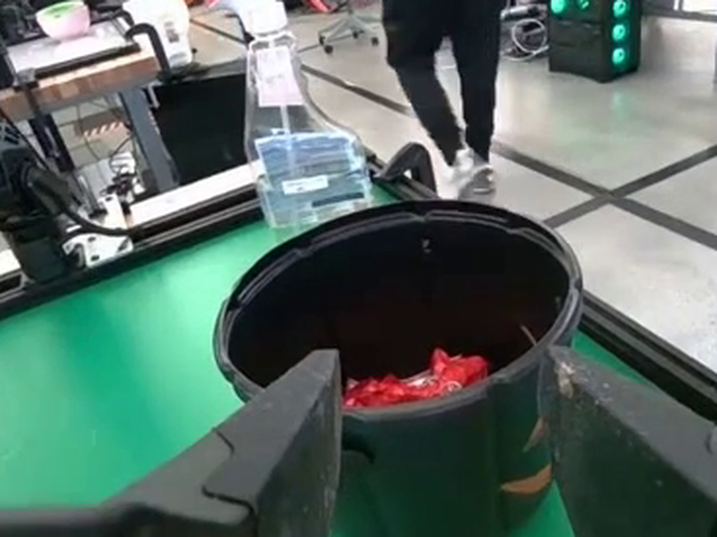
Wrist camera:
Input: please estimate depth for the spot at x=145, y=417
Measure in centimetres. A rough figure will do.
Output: About 47 cm.
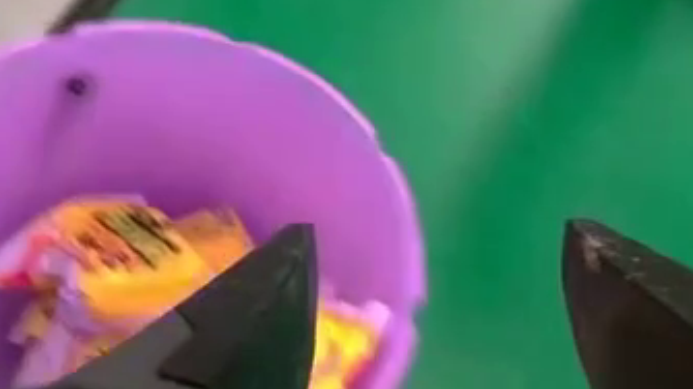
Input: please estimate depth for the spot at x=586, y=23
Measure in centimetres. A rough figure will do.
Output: About 48 cm.
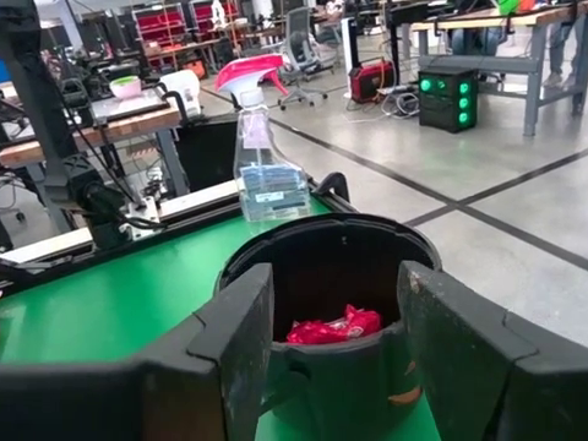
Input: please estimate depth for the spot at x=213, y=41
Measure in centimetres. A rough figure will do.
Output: About 501 cm.
